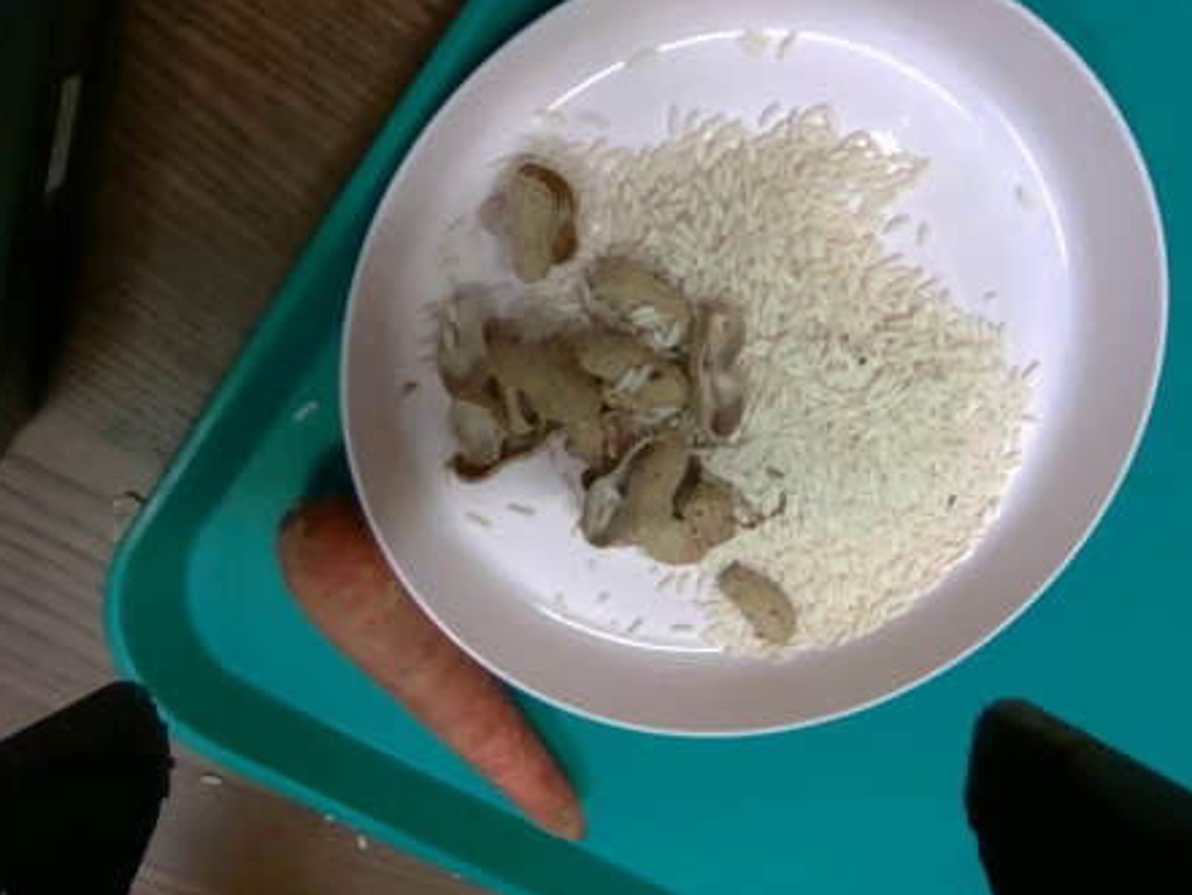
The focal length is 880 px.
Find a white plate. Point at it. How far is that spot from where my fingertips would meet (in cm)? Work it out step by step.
Where the fingertips would meet: at (564, 732), depth ≈ 9.5 cm
White plate: at (931, 58), depth ≈ 18.5 cm
Forward = object depth − fingertip depth = 18.5 − 9.5 = 9.0 cm
Right of the fingertips ≈ 7.7 cm
Down from the fingertips ≈ -11.1 cm
Distance = √(forward² + right² + down²) = √(9.0² + 7.7² + (-11.1)²) = 16.2 cm
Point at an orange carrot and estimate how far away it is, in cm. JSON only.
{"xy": [355, 598], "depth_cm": 19.9}
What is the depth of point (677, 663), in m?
0.236
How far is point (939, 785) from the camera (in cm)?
27.2
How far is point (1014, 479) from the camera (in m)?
0.226
